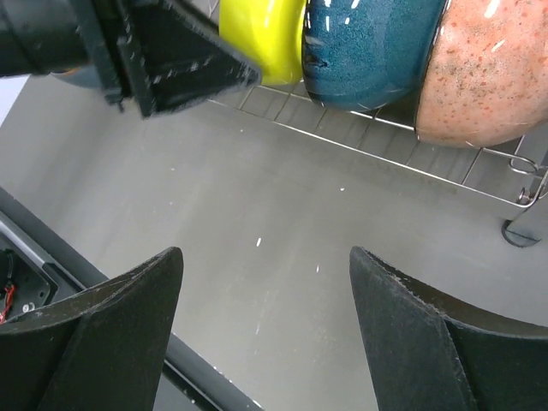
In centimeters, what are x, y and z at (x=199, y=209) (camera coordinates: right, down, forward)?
(-7.7, 0.1, 35.0)

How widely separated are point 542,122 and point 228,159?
0.859ft

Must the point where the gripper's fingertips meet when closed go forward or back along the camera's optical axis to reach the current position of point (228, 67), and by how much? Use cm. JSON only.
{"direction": "forward", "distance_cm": 6.8}

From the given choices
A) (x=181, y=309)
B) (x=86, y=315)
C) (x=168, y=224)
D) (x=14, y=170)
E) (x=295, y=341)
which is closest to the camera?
(x=86, y=315)

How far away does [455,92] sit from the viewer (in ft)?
0.482

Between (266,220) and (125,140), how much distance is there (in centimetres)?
23.4

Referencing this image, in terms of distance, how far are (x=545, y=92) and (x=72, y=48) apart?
0.233 metres

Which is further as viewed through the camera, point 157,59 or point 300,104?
point 300,104

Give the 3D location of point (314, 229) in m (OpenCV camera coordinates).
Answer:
(0.036, 0.019, 0.294)

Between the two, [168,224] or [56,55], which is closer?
[56,55]

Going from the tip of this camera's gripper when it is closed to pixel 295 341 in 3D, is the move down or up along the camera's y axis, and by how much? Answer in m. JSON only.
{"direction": "down", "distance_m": 0.089}

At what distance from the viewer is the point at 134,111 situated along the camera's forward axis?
0.434 metres

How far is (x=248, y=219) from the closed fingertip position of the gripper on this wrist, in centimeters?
17.6

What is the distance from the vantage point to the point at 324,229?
291mm

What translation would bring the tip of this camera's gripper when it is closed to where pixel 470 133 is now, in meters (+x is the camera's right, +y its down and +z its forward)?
(0.101, -0.057, 0.015)

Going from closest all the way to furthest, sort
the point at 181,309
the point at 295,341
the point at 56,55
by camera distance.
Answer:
the point at 56,55 < the point at 295,341 < the point at 181,309

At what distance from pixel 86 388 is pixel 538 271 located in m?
0.267

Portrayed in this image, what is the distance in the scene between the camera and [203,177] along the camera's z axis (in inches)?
14.14

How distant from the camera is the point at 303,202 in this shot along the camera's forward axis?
0.305m

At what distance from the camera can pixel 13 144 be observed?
532 millimetres

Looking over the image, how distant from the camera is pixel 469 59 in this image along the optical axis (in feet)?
0.445

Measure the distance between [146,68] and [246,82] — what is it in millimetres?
66

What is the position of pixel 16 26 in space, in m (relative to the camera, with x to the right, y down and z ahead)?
(-0.130, -0.092, 0.168)

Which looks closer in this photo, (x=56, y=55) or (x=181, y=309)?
(x=56, y=55)

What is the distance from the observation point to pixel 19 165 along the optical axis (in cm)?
50.8

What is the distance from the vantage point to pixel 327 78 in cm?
19.2
